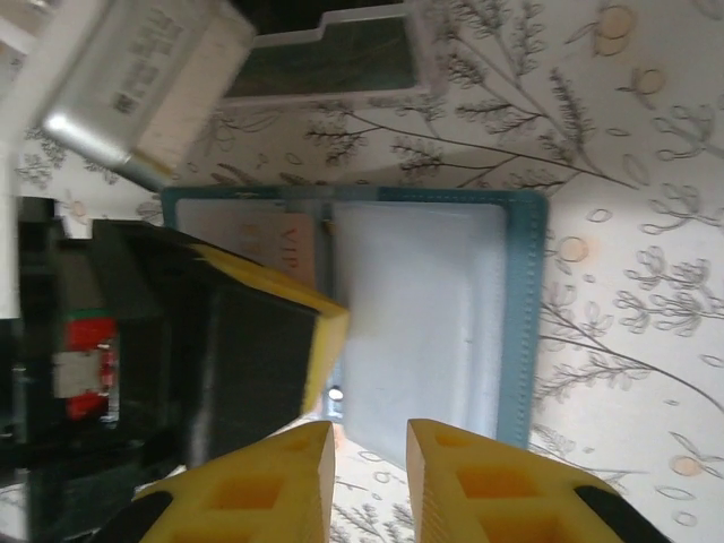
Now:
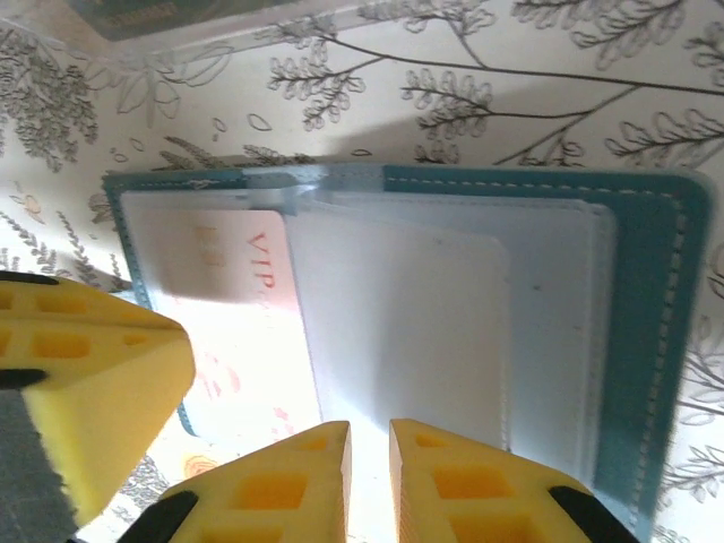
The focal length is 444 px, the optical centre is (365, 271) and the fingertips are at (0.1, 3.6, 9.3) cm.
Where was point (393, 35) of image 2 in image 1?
[388, 116]
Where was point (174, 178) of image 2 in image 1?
[223, 191]
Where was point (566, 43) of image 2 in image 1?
[482, 130]
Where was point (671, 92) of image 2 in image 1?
[533, 160]
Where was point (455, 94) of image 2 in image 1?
[422, 151]
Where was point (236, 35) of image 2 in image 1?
[289, 105]
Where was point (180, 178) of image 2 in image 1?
[228, 191]
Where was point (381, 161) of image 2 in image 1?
[377, 185]
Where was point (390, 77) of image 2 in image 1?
[384, 139]
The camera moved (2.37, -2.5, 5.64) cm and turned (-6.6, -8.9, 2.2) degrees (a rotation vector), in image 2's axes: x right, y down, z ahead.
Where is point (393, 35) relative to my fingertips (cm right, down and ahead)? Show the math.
Same point in image 1: (388, 116)
Lens distortion: small
Without the rotation = (388, 116) rotated by (6.6, 8.9, -2.2) degrees = (454, 50)
Parallax in x = 454 - 393 = 61 px
Pixels from centre = 454 - 365 = 89 px
Depth = (focal length · move right - pixels from centre · move ahead) / parallax = (444 · 2.37 - 89 · 5.64) / 61 = (1052.28 - 501.96) / 61 = 550.32 / 61 = 9.0 cm
Right of the camera = (x - centre x) · depth / focal length = (393 - 365) · 9.0 / 444 = 0.6 cm
Down from the camera = (y - centre y) · depth / focal length = (35 - 271) · 9.0 / 444 = -4.8 cm
From the fingertips = (right, down, depth) - fingertips = (0.6, -4.8, 9.0) - (0.1, 3.6, 9.3) = (0.5, -8.4, -0.3) cm
Is that point where the fingertips would close? no
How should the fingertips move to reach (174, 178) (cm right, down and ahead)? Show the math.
Same point in image 1: (223, 191)
Lens distortion: small
Without the rotation = (223, 191) rotated by (6.6, 8.9, -2.2) degrees = (289, 145)
Parallax in x = 289 - 174 = 115 px
Pixels from centre = 289 - 365 = -76 px
Depth = (focal length · move right - pixels from centre · move ahead) / parallax = (444 · 2.37 - (-76) · 5.64) / 115 = (1052.28 - (-428.64)) / 115 = 1480.92 / 115 = 12.9 cm
Right of the camera = (x - centre x) · depth / focal length = (174 - 365) · 12.9 / 444 = -5.5 cm
Down from the camera = (y - centre y) · depth / focal length = (178 - 271) · 12.9 / 444 = -2.7 cm
From the fingertips = (right, down, depth) - fingertips = (-5.5, -2.7, 12.9) - (0.1, 3.6, 9.3) = (-5.6, -6.3, 3.6) cm
Is that point where the fingertips would close? no
